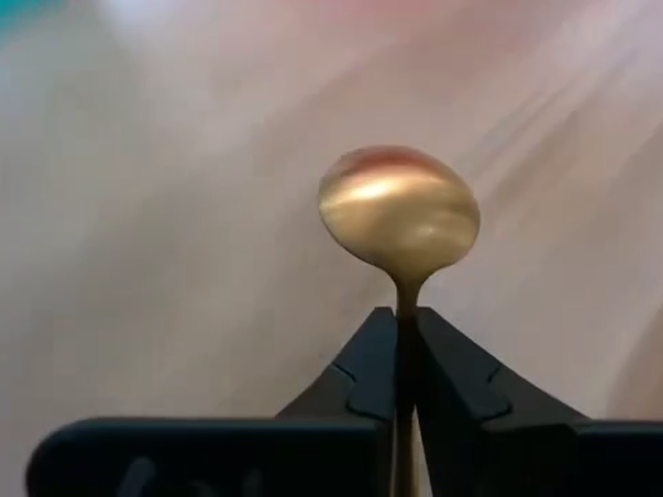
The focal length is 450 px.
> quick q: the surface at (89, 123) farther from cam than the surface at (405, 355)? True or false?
true
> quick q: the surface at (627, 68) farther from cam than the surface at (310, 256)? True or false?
true
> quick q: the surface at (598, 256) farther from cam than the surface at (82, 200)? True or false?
true
